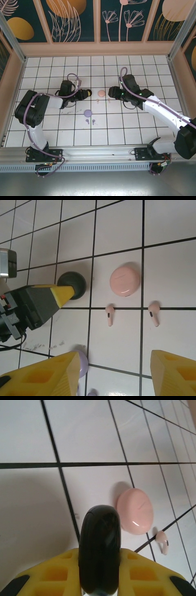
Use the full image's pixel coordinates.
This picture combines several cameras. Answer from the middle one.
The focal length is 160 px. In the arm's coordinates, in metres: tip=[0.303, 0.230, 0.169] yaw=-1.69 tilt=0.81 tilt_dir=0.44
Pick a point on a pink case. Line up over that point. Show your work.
Pink case: pixel (125, 279)
Spot straight below the gripper: (168, 342)
Gap right in the image: about -0.053 m
Gap up in the image: about 0.095 m
Image right, in the arm's axes = (cos(yaw), sin(yaw)) = (cos(-1.69), sin(-1.69)) = (-0.119, -0.993)
Image up, in the arm's axes = (-sin(yaw), cos(yaw)) = (0.993, -0.119)
Move = gap right * image right + gap up * image up = -0.053 * (-0.119, -0.993) + 0.095 * (0.993, -0.119) = (0.101, 0.041) m
Target = tip + move = (0.303, 0.230) + (0.101, 0.041) = (0.404, 0.271) m
Distance to move = sqrt(0.101^2 + 0.041^2) = 0.109 m
Lined up before the move (within 0.02 m)? 0.109 >= 0.02, so no
